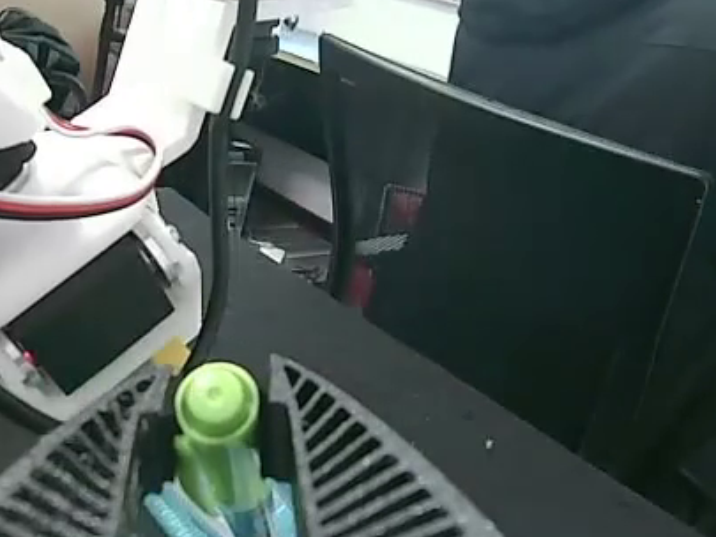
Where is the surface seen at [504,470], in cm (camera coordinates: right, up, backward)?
(8.5, -11.8, -48.6)

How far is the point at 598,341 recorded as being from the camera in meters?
0.731

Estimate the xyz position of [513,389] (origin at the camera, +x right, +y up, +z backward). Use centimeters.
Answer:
(15.1, -11.9, -81.5)

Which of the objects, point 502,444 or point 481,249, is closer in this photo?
point 502,444

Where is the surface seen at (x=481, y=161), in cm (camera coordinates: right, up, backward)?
(11.1, 9.7, -73.6)

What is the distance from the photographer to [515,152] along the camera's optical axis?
70.4 cm

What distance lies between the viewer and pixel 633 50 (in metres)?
0.735

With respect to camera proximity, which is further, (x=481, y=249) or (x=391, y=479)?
(x=481, y=249)

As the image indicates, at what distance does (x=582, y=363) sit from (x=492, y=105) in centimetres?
24.5

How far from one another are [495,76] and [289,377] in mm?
740

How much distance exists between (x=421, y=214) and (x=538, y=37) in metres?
0.201

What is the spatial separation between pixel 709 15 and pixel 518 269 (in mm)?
264

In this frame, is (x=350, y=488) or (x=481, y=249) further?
(x=481, y=249)

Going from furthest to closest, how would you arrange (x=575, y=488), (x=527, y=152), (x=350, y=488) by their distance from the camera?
1. (x=527, y=152)
2. (x=575, y=488)
3. (x=350, y=488)

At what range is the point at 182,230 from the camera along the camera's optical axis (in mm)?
699

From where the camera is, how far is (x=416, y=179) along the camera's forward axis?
80.9 cm

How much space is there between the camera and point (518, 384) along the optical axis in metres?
0.807

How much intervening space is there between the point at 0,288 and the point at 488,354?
0.660 metres

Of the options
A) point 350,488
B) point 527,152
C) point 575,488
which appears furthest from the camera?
point 527,152

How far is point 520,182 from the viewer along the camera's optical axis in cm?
71.6

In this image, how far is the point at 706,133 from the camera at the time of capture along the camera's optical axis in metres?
0.706

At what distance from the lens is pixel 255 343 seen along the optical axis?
1.767 ft
